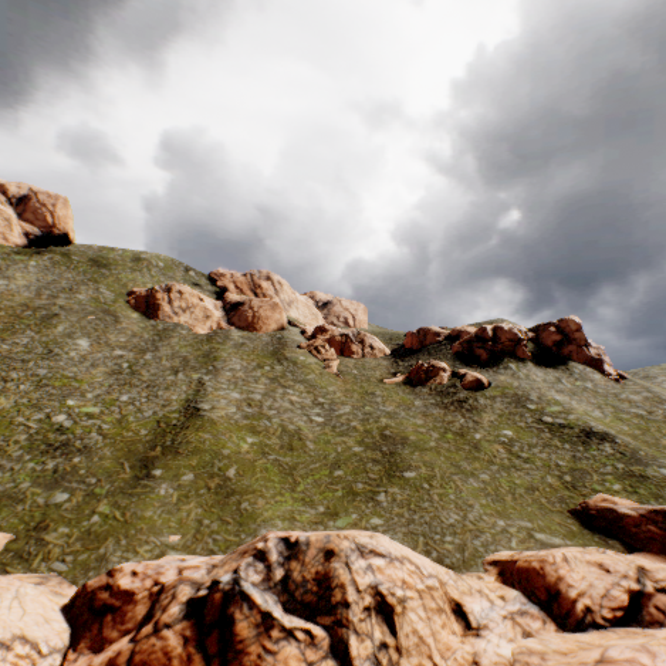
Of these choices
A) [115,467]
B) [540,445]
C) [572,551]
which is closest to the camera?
[572,551]

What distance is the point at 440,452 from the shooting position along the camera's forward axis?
42342 mm

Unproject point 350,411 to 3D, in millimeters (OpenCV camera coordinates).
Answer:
(2184, 9424, 52845)

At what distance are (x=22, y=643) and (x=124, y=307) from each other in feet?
203

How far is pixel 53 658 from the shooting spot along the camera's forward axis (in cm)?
1928

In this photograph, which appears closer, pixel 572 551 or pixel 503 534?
pixel 572 551

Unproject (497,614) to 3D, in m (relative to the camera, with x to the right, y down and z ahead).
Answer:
(8.52, 14.58, 21.55)

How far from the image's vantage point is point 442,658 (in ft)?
60.2

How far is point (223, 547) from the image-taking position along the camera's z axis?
29.6m

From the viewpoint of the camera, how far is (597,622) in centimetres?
2097

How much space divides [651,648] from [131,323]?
70.3 m

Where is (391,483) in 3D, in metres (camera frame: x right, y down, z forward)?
(4.97, 12.77, 36.84)

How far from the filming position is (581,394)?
55872 millimetres

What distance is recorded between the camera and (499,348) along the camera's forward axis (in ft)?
208

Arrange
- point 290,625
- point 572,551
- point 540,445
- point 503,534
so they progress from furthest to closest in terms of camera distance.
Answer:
1. point 540,445
2. point 503,534
3. point 572,551
4. point 290,625

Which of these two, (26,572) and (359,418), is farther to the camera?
(359,418)

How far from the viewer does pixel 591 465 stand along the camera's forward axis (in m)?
39.6

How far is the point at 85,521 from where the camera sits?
104ft

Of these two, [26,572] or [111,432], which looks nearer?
[26,572]

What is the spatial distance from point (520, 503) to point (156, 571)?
26.7 meters

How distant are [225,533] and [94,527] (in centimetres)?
859

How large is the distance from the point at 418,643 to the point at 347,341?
56837mm

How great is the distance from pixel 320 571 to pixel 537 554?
46.0 ft
